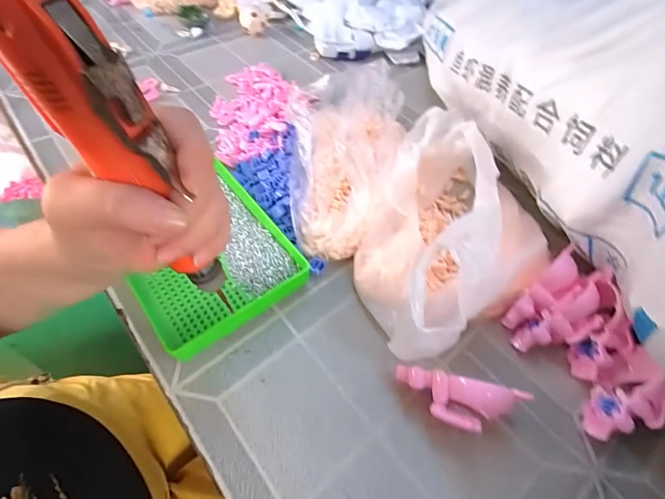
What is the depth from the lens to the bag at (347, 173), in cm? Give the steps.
Opposite edges: (347, 68), (347, 258)
Real size across the view ~ 22.0 cm
Size in the image = 258 - 68 = 190 px
Focal length ~ 340 px
Distance from the camera = focal length * real size / size in the image = 340 * 22.0 / 190 = 39.4 cm
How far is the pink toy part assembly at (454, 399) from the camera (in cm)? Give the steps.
Opposite edges: (396, 366), (532, 399)
Real size across the view ~ 11.2 cm
Size in the image = sqrt((532 - 396)**2 + (399 - 366)**2) = 140 px
Distance from the camera = focal length * real size / size in the image = 340 * 11.2 / 140 = 27.2 cm
